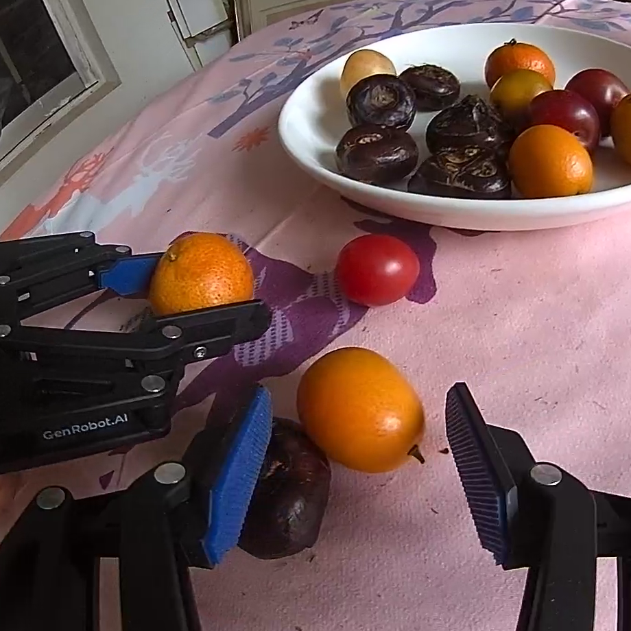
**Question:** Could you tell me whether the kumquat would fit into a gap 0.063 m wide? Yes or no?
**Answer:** yes

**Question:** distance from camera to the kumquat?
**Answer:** 0.108 m

